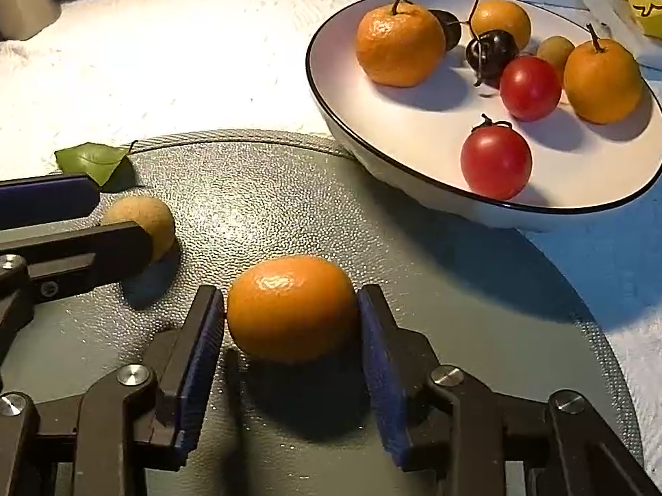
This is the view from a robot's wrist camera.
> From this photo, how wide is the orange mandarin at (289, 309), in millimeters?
roughly 35mm
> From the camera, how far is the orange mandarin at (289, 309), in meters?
roughly 0.103m
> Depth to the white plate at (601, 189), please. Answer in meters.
roughly 0.136m
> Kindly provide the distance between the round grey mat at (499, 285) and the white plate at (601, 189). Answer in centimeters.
roughly 6.3cm
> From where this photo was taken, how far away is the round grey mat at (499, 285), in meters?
roughly 0.130m
